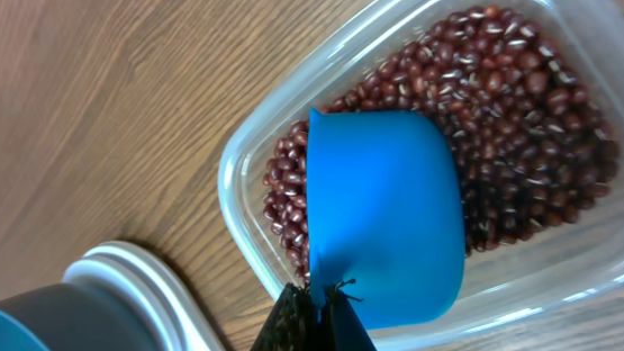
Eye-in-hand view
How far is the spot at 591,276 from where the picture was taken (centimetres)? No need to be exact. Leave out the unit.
11

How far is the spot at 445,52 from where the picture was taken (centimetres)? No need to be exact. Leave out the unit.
13

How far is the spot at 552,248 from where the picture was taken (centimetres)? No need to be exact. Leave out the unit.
13

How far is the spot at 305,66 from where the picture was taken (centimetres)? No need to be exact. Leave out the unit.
13

